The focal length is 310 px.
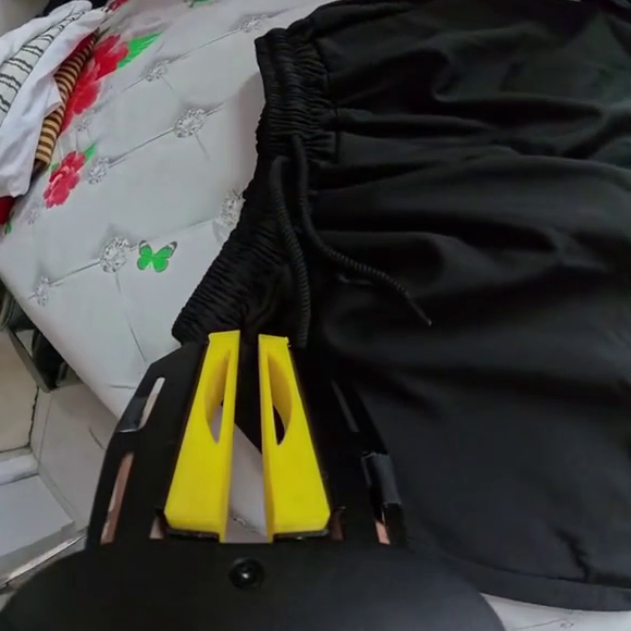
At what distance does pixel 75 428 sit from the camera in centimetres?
123.9

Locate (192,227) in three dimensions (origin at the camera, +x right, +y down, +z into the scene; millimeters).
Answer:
(-94, -70, 220)

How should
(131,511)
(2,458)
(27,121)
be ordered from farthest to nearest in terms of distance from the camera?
1. (2,458)
2. (27,121)
3. (131,511)

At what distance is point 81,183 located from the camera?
0.853ft

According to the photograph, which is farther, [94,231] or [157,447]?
[94,231]

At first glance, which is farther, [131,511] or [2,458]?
[2,458]

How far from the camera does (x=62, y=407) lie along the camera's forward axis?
1277 mm

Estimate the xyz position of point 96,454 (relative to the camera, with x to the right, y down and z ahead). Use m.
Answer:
(-1.092, 0.709, 1.184)

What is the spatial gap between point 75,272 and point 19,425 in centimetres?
212.0

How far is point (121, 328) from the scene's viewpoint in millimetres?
217

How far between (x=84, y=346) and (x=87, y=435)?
1.50 metres

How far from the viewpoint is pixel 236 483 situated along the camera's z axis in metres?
0.19

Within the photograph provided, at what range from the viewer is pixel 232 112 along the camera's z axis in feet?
0.75

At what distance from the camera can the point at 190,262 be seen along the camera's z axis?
0.21 metres

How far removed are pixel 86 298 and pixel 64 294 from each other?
4.0cm

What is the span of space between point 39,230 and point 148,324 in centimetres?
23.6

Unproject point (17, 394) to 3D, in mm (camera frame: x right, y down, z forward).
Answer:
(-1798, 469, 1240)

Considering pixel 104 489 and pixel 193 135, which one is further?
pixel 193 135

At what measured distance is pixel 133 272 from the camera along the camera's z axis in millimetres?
223

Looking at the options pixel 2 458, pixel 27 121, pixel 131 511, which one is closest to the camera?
pixel 131 511

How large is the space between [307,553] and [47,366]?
4.074 feet

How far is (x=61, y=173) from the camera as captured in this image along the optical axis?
276mm

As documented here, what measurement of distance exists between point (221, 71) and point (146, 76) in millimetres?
117
